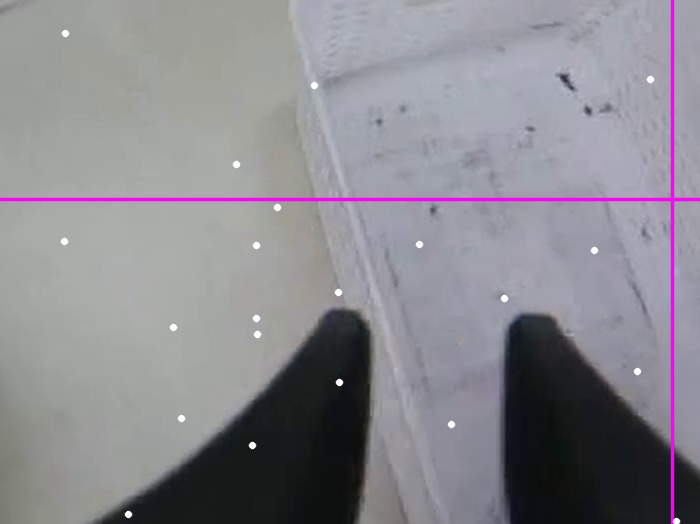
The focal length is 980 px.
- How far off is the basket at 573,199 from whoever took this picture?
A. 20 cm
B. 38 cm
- B
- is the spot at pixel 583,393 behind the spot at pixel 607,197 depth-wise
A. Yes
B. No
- B
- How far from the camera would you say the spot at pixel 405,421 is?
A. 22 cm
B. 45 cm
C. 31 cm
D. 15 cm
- C
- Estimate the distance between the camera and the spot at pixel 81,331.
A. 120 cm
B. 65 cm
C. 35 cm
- C
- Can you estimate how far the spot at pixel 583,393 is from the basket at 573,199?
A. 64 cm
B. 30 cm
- B
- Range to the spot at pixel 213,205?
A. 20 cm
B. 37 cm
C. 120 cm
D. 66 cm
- B
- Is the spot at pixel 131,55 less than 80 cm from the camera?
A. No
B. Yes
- B
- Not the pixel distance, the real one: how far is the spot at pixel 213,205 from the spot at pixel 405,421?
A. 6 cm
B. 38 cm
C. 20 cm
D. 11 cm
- D
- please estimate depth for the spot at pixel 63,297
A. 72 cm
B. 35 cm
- B
